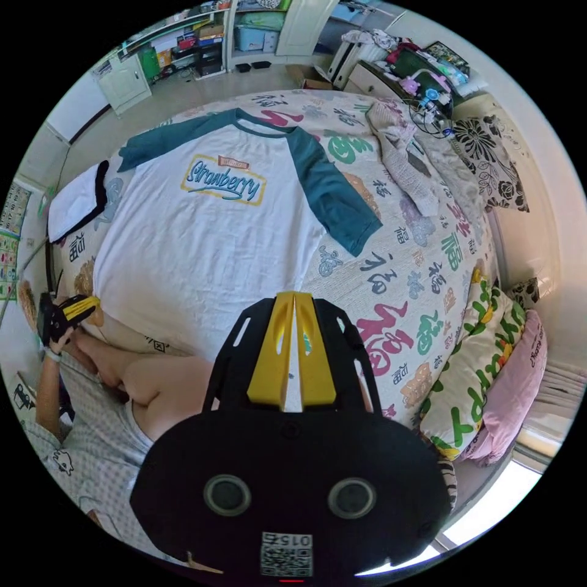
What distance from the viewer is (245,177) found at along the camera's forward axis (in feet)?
1.06

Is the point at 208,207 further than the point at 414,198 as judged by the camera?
No

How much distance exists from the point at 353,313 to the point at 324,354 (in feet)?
1.11

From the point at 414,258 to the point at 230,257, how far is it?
50.0 centimetres

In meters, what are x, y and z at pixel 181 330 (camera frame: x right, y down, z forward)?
(-0.237, 0.069, 0.312)

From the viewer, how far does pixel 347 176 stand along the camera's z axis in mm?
379

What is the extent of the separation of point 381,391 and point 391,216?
1.678 feet

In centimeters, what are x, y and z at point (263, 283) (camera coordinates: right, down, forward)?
(-6.1, -2.9, 34.4)

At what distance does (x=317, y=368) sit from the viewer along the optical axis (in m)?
0.07

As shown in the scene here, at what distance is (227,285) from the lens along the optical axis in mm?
328

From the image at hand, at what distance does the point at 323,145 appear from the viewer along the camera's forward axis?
1.156ft

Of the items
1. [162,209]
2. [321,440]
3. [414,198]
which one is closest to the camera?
[321,440]

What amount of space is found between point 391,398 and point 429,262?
457 millimetres

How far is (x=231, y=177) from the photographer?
31.7 centimetres

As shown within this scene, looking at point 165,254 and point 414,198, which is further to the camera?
point 414,198

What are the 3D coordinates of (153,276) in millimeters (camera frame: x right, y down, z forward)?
(-297, -45, 291)

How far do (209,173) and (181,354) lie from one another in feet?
1.35

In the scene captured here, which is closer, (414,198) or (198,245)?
(198,245)

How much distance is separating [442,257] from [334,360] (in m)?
0.67

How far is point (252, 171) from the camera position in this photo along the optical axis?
0.33 m

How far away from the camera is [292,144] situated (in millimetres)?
336

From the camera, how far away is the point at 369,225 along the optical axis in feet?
1.21

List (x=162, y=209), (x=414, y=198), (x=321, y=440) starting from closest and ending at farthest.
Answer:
(x=321, y=440), (x=162, y=209), (x=414, y=198)
